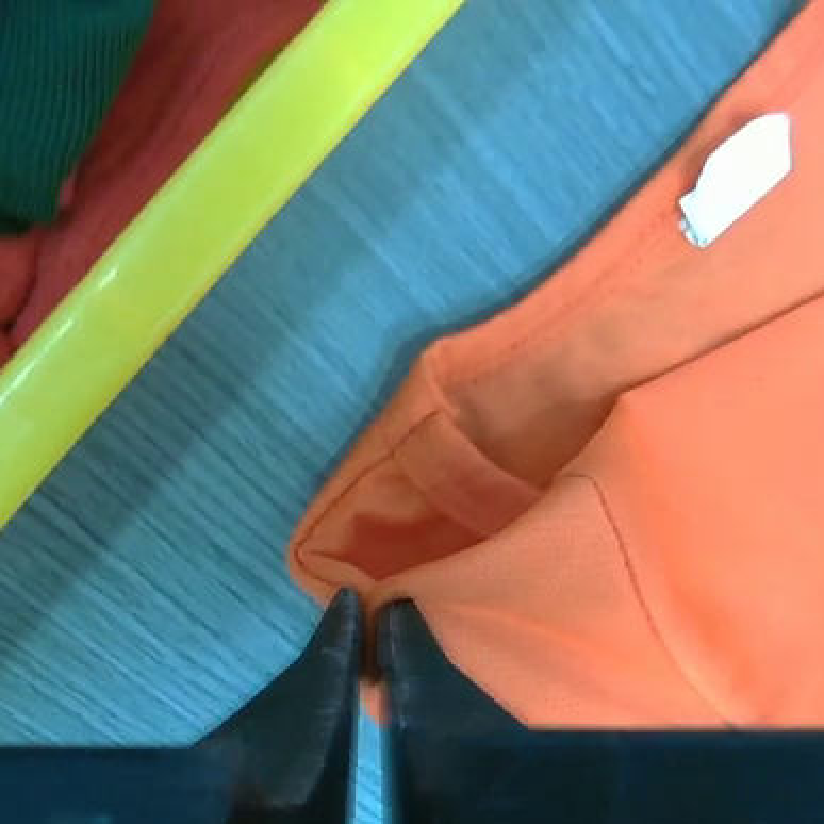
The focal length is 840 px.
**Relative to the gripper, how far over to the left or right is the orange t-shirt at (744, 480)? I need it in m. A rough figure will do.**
0.09 meters to the right

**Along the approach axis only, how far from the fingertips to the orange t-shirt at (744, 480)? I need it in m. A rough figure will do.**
0.05 meters

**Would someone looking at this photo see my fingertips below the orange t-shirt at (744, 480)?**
yes

